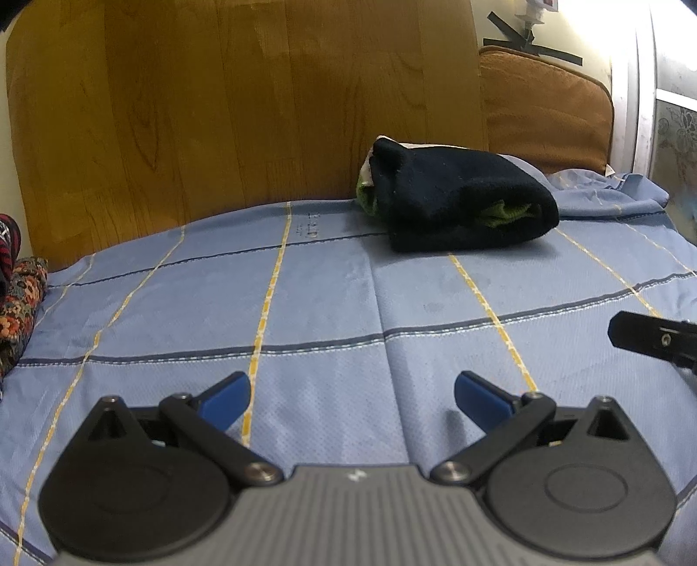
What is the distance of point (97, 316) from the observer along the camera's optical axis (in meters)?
0.24

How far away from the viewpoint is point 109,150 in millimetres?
323

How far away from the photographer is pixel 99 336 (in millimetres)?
214

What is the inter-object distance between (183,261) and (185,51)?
0.28 m

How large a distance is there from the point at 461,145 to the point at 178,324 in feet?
1.35

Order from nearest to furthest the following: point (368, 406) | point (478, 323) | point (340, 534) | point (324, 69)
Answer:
point (340, 534) → point (368, 406) → point (478, 323) → point (324, 69)

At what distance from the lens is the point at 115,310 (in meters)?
0.24

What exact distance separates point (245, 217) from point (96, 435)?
374 mm

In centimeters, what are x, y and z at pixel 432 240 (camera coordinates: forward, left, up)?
(27.5, -6.7, 5.2)

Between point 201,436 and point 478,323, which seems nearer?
point 201,436

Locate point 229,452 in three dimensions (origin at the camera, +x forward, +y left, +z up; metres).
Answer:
(0.067, 0.030, -0.036)

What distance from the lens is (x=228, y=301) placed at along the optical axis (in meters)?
0.24

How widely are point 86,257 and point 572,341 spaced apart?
23.16 inches

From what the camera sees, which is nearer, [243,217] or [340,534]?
[340,534]

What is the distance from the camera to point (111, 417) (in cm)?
7.2

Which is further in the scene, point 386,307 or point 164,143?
point 164,143

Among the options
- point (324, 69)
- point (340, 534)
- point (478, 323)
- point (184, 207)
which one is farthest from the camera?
point (184, 207)

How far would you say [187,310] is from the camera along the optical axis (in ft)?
0.78

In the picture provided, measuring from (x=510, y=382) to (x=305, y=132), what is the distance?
374mm

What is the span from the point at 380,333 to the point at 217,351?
0.10 metres

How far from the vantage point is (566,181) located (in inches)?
15.99

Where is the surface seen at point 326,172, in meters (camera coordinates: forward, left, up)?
(0.411, 0.039, 0.172)

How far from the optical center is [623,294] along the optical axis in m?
0.21
